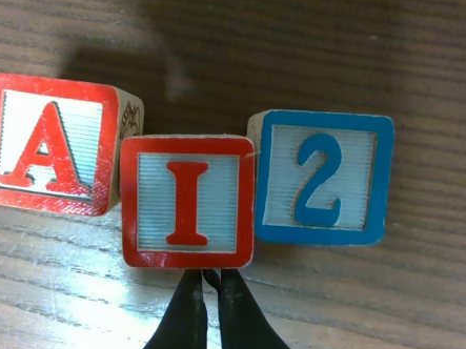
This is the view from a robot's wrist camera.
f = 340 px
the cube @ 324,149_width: 2.9 centimeters
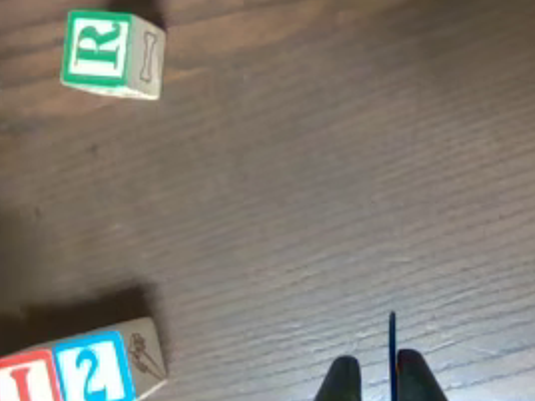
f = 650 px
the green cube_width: 3.9 centimeters
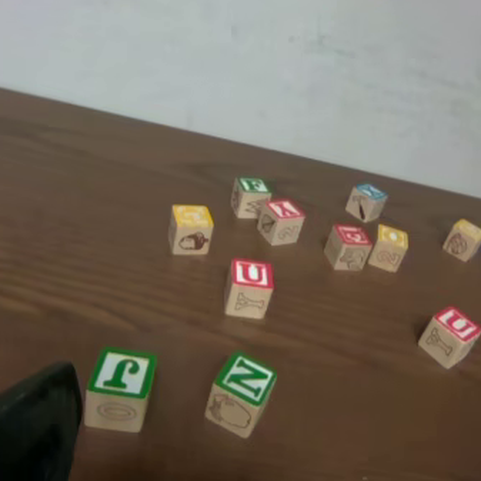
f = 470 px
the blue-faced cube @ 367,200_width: 3.9 centimeters
